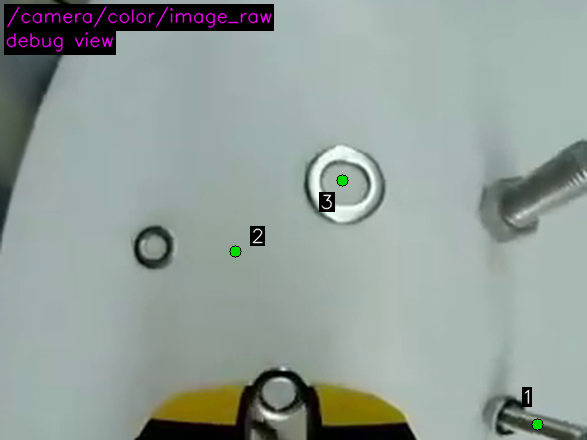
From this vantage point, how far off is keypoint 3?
6.6 inches

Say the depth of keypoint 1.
4.4 inches

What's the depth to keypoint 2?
6.2 inches

